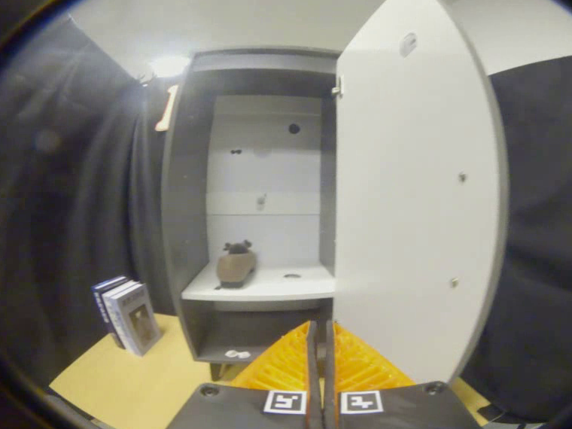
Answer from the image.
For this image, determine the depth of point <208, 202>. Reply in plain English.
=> Maybe 0.731 m.
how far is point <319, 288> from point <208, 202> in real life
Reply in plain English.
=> The distance is about 0.444 m.
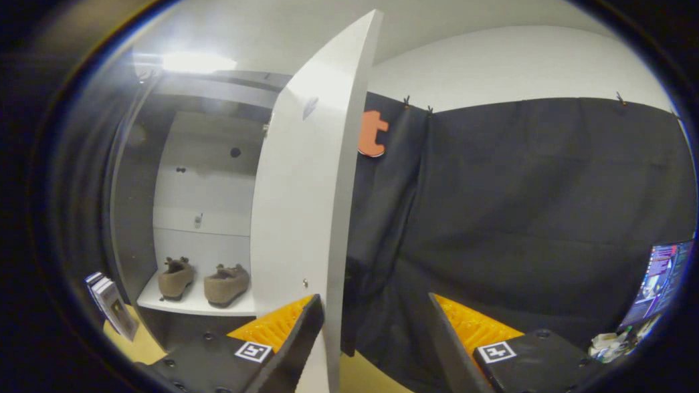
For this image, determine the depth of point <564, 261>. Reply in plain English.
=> Maybe 0.437 m.
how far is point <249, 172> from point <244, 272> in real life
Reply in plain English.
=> The distance is about 0.379 m.
